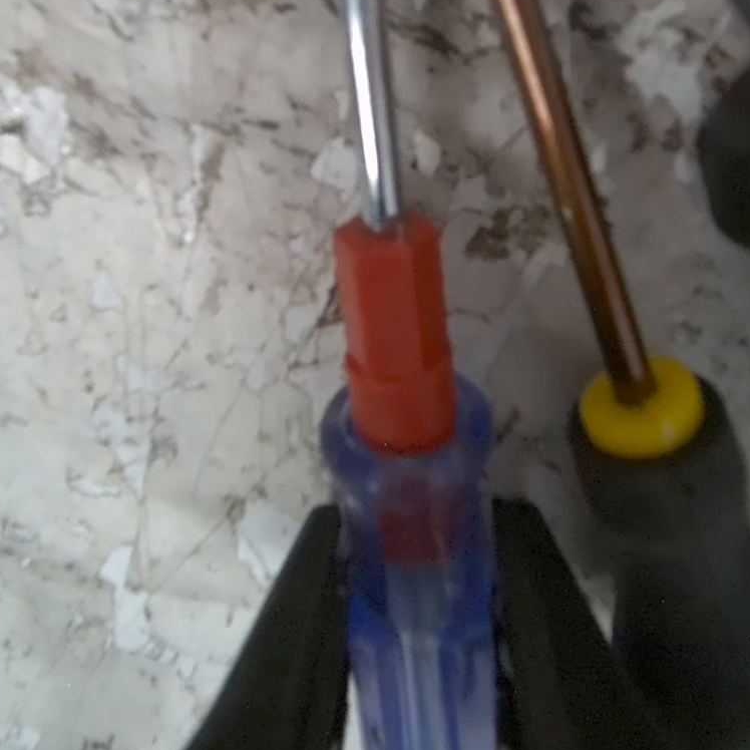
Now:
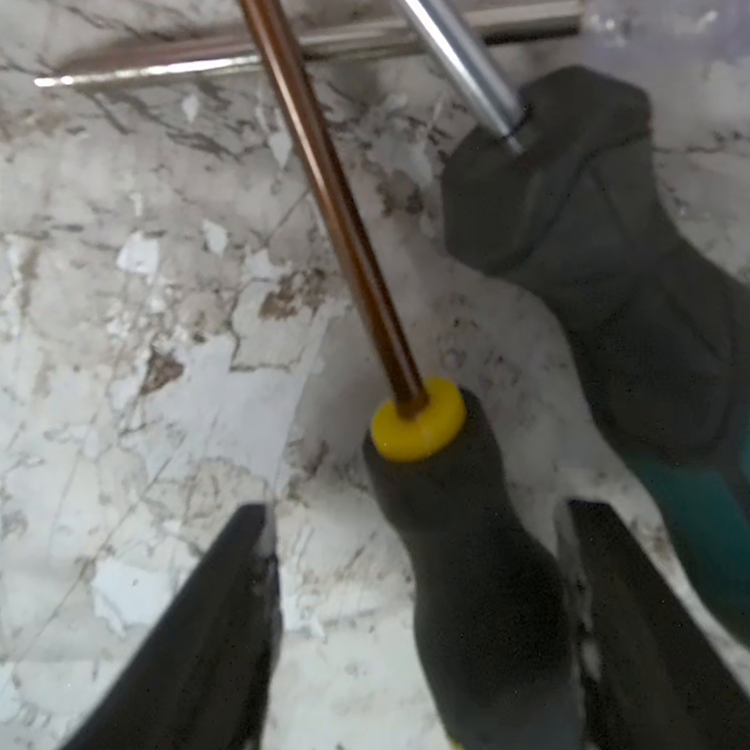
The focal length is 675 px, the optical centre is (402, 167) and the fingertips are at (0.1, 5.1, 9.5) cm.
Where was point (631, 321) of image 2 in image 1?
out of view
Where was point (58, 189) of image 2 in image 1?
[256, 76]
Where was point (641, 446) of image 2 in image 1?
out of view
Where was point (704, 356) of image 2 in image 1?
out of view
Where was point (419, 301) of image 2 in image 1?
[656, 259]
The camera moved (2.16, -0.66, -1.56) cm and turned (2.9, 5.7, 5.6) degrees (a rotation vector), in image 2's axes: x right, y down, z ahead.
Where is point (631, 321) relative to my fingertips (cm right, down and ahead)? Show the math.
In image 1: out of view, so can't triangulate
Estimated depth ≈ 8.0 cm
Right of the camera = (x − centre x) × depth ÷ focal length = (631 − 402) × 8.0 ÷ 675 = 2.7 cm
Down from the camera = (y − centre y) × depth ÷ focal length = (321 − 167) × 8.0 ÷ 675 = 1.8 cm
From the fingertips = (right, down, depth) − fingertips = (2.7, 1.8, 8.0) − (0.1, 5.1, 9.5) = (2.6, -3.3, -1.5) cm
Between the fingers? no
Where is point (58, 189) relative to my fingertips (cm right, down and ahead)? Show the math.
In image 1: (256, 76)
Lens distortion: small
With the camera's turn undone = (256, 76) rotated by (-2.9, -5.7, -5.6) degrees = (178, 127)
Disparity in x = 178 − 58 = 120 px
Pixels from centre = 178 − 402 = -224 px
Depth = (focal length × move right − pixels from centre × move ahead) ÷ disparity = (675 × 2.16 − (-224) × (-1.56)) ÷ 120 = (1458 − 349.44) ÷ 120 = 1108.56 ÷ 120 = 9.2 cm
Right of the camera = (x − centre x) × depth ÷ focal length = (58 − 402) × 9.2 ÷ 675 = -4.7 cm
Down from the camera = (y − centre y) × depth ÷ focal length = (189 − 167) × 9.2 ÷ 675 = 0.3 cm
From the fingertips = (right, down, depth) − fingertips = (-4.7, 0.3, 9.2) − (0.1, 5.1, 9.5) = (-4.8, -4.8, -0.3) cm
Between the fingers? no
